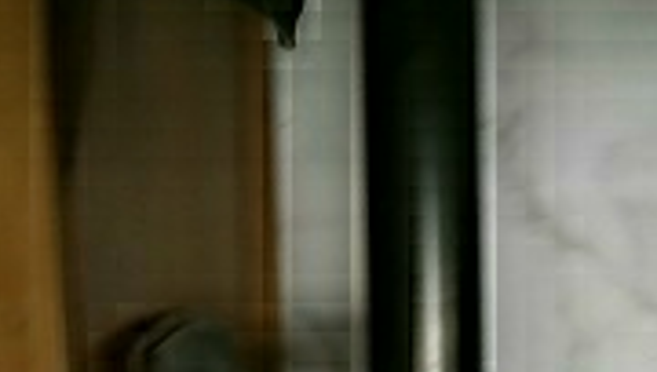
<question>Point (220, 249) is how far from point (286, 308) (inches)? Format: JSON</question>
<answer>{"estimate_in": 1.6}</answer>
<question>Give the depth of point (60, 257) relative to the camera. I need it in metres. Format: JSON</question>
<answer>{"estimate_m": 0.162}</answer>
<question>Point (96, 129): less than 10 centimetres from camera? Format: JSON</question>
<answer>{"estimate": false}</answer>
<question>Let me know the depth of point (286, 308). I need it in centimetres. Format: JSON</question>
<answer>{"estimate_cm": 27.8}</answer>
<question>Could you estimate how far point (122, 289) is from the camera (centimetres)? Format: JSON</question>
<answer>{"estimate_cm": 18.7}</answer>
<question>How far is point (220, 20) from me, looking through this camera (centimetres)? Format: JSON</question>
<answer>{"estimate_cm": 24.5}</answer>
